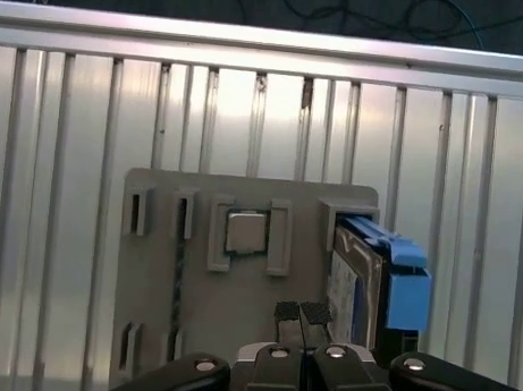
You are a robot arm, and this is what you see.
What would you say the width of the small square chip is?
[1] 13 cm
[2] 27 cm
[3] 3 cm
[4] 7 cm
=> [3] 3 cm
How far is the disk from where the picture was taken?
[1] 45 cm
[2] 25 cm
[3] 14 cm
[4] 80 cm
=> [2] 25 cm
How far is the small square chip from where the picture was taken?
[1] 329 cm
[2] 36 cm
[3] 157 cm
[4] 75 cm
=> [2] 36 cm
